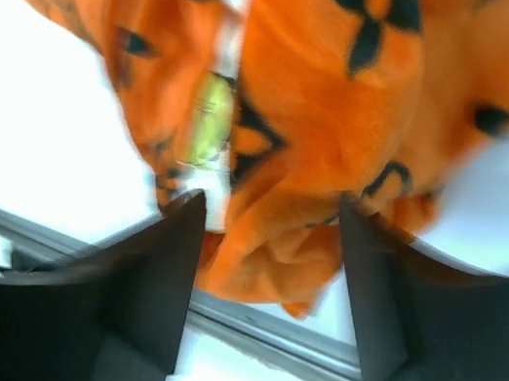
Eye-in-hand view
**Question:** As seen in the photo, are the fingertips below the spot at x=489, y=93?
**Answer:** yes

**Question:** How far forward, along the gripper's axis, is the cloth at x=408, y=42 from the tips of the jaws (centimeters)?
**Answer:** 4.4 cm

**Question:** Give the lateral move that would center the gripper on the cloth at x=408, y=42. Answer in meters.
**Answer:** right: 0.052 m

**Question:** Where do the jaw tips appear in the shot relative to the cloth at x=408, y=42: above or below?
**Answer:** below

